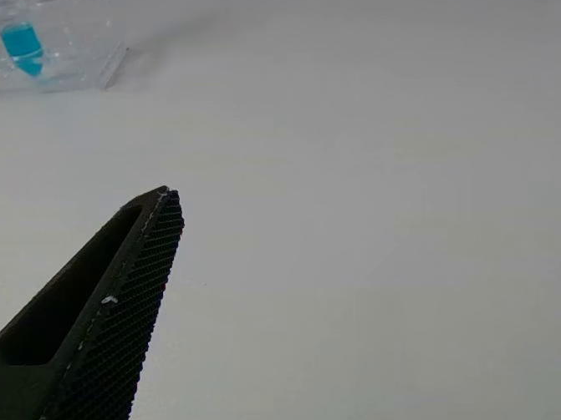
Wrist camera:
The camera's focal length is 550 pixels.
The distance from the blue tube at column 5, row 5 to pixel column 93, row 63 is 8.0cm.
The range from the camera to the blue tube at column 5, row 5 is 49.8cm.
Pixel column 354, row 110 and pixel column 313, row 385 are 24.6cm apart.
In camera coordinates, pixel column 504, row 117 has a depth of 40.5cm.
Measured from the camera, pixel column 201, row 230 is 35.8cm away.
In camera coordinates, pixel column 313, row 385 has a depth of 26.3cm.
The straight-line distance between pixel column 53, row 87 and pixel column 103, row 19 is 7.8cm.
